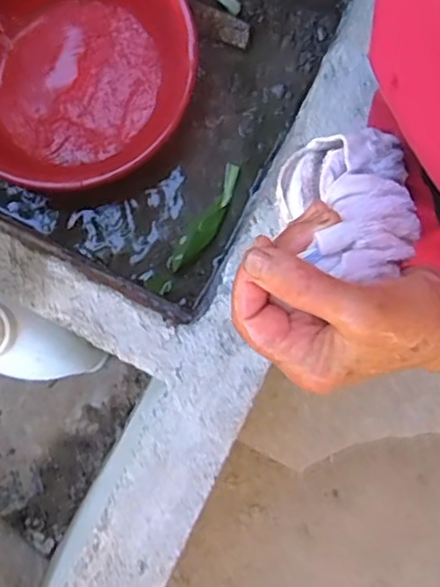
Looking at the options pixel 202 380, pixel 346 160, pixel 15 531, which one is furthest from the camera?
pixel 15 531

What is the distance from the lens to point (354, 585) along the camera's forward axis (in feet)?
4.401

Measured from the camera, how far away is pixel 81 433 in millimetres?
841

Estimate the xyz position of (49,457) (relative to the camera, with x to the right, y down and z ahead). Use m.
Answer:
(-0.235, 0.213, 0.840)

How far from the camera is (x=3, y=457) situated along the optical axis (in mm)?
840

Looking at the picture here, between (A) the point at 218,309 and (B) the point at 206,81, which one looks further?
(B) the point at 206,81

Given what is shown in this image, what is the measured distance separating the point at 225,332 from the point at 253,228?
0.302 feet

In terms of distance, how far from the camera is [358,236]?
316 mm

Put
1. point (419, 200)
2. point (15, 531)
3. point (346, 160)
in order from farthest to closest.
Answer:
point (15, 531) → point (419, 200) → point (346, 160)

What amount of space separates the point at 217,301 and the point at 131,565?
0.714 feet

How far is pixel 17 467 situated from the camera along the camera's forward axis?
840 millimetres

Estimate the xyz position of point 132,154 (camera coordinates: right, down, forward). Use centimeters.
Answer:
(-11.5, -18.3, 74.5)

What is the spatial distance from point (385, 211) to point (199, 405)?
0.255 metres

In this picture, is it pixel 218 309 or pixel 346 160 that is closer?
pixel 346 160

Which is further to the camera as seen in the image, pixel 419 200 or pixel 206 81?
pixel 206 81

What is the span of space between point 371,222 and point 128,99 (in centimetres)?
59.7

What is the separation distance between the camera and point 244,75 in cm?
83.1

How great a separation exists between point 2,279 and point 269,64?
527 mm

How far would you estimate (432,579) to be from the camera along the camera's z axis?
4.501 ft

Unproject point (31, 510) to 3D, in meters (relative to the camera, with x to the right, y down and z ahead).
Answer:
(-0.254, 0.278, 0.830)

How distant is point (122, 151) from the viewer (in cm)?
81.7

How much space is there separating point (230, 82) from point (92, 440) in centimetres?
53.5

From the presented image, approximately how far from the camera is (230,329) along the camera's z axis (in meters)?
0.519
